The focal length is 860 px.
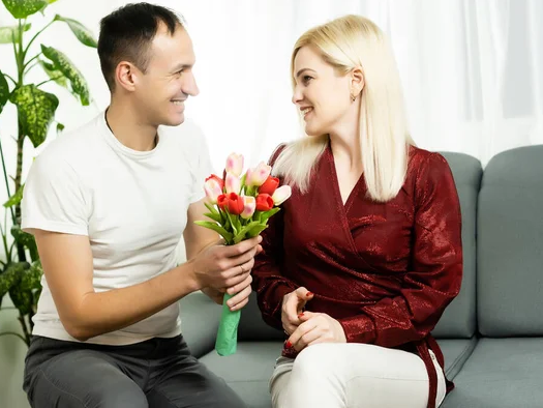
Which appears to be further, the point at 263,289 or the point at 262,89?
the point at 262,89

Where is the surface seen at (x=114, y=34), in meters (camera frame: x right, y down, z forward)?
(-0.39, -0.42, 2.12)

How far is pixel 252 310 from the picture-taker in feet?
9.44

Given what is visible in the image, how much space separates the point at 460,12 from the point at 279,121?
31.2 inches

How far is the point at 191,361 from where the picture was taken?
216 centimetres

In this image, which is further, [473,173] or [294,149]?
[473,173]

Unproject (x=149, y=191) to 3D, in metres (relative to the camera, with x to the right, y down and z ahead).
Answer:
(-0.30, -0.03, 2.08)

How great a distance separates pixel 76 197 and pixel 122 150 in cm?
17

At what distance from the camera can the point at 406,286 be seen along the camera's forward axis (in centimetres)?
212

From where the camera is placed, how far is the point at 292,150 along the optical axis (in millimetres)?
2334

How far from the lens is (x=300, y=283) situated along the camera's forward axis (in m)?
2.23

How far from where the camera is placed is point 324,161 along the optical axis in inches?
88.0

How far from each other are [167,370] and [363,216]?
61 cm

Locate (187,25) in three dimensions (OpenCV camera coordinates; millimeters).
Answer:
(-341, -726, 3485)

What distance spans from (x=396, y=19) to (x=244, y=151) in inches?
31.0

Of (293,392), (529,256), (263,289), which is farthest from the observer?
(529,256)

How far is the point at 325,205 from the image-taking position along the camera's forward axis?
2.16 meters

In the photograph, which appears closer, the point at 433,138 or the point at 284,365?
the point at 284,365

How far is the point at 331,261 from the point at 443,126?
1168 millimetres

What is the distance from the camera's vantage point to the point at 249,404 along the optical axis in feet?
7.39

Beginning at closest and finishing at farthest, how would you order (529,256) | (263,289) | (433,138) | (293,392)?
(293,392) < (263,289) < (529,256) < (433,138)

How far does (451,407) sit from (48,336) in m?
1.00

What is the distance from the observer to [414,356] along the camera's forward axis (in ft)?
6.66
